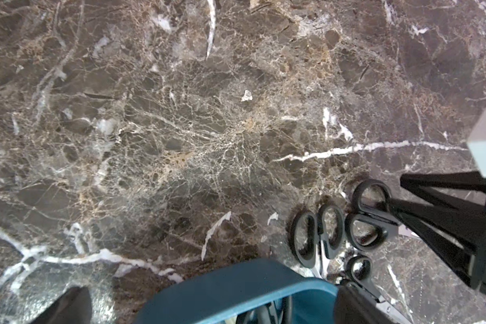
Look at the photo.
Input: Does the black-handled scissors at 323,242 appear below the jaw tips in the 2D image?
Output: No.
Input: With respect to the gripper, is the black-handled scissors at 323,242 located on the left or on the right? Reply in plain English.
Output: From what I can see, right.
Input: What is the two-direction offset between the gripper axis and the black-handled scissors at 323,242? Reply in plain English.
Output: Move the gripper 10.6 cm right and 9.6 cm down.
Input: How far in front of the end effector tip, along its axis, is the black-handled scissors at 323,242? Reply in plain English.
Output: Roughly 12.5 cm.
